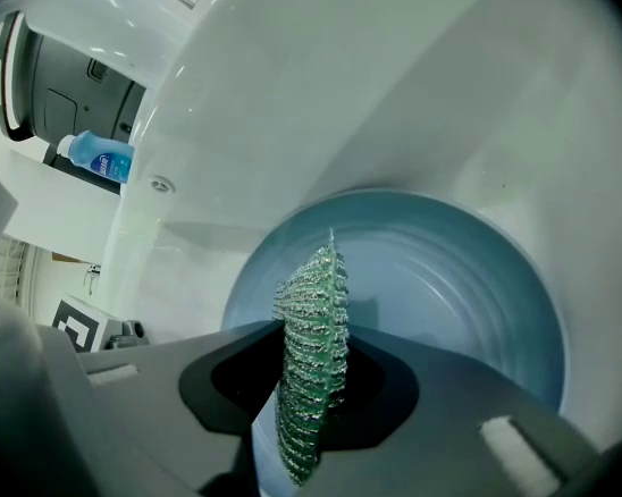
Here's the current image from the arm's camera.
(1) Depth ordering question: the spot at x=336, y=236 in front of the spot at x=350, y=188 relative to the camera?
Solution: no
(2) Work out how far the spot at x=201, y=149 is from the camera's viewpoint. Roughly is fine.
Solution: approximately 9 cm
(3) Ranking the spot at x=330, y=174 and the spot at x=168, y=194 by distance from the camera, which comes out farther?
Solution: the spot at x=168, y=194
(4) Let me know the depth of the spot at x=216, y=121. Roughly is fine.
Solution: approximately 7 cm
